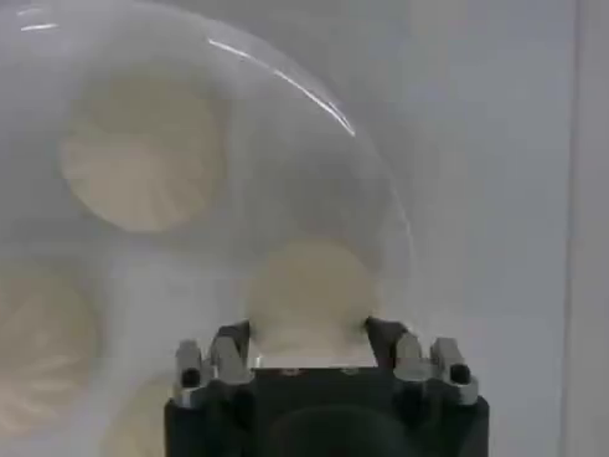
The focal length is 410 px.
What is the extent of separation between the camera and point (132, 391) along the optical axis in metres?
0.226

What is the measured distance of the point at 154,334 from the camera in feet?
0.756

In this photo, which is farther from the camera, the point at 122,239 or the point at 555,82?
the point at 555,82

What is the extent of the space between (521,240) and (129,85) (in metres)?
0.286

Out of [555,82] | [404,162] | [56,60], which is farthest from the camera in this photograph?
[555,82]

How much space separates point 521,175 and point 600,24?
0.131 m

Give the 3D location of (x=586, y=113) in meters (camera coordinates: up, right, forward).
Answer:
(0.088, 0.216, 0.319)

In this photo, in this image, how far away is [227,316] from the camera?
0.797 ft

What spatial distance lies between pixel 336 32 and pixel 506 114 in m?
0.140

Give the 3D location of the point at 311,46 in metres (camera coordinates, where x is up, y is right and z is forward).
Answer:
(0.115, 0.005, 0.262)

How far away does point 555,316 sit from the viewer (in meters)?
0.321

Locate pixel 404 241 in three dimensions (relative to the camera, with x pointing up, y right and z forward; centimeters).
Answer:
(-0.9, 6.6, 27.1)

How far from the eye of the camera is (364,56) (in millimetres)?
273

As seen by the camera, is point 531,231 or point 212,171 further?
point 531,231

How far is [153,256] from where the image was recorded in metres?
0.230

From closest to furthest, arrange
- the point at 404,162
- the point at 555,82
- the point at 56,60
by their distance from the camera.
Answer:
the point at 56,60 < the point at 404,162 < the point at 555,82

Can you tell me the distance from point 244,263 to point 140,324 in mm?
68

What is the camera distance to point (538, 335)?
31.7cm

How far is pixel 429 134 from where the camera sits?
288mm

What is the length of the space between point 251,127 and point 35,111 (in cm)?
11.1

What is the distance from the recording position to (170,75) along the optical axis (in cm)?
22.2

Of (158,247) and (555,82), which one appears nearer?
(158,247)
